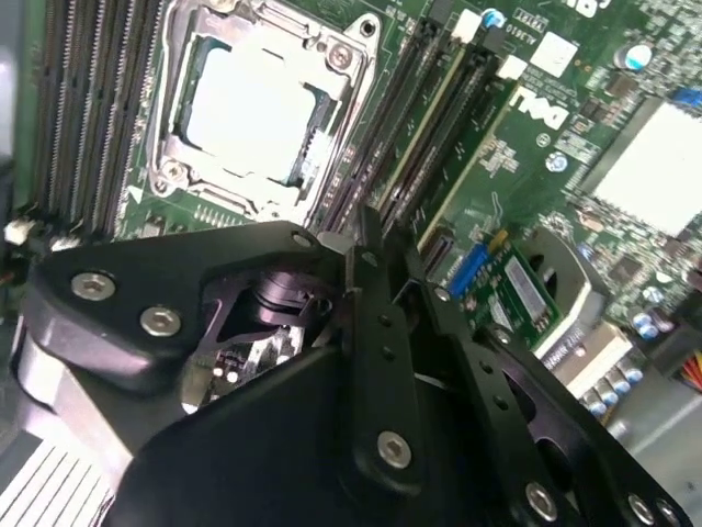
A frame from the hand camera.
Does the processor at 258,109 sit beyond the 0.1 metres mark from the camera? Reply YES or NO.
YES
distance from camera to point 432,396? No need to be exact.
~0.09 metres
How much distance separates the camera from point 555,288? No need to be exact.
~0.15 metres
